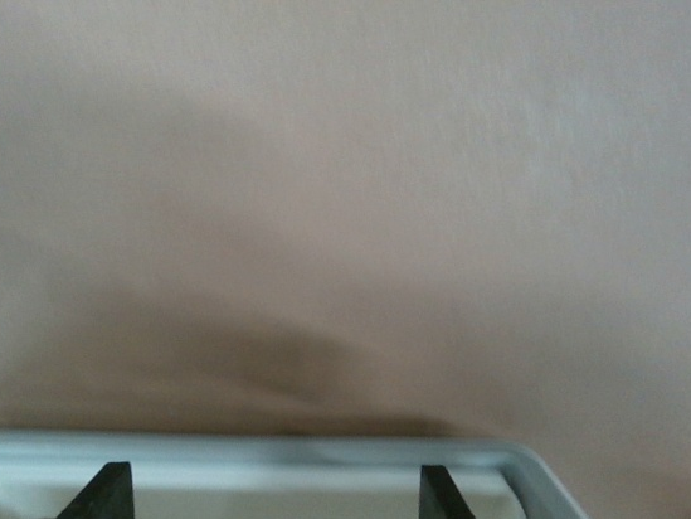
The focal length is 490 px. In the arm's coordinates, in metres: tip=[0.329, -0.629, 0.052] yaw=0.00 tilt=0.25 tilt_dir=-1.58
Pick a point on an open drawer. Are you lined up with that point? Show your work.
Open drawer: at (280, 455)
Spot straight below the gripper: (284, 401)
Error right in the image ~ -0.001 m
Error up in the image ~ -0.017 m
Image right, in the arm's axes = (cos(yaw), sin(yaw)) = (cos(0.00), sin(0.00)) = (1.000, 0.000)
Image up, in the arm's axes = (-sin(yaw), cos(yaw)) = (0.000, 1.000)
Move = error right * image right + error up * image up = -0.001 * (1.000, 0.000) + (-0.017) * (0.000, 1.000) = (-0.001, -0.017) m
New position = tip + move = (0.329, -0.629) + (-0.001, -0.017) = (0.328, -0.646) m
Length of the move = sqrt((-0.001)**2 + (-0.017)**2) = 0.017 m
Lined up (within 0.02 m)? 0.017 < 0.02, so yes
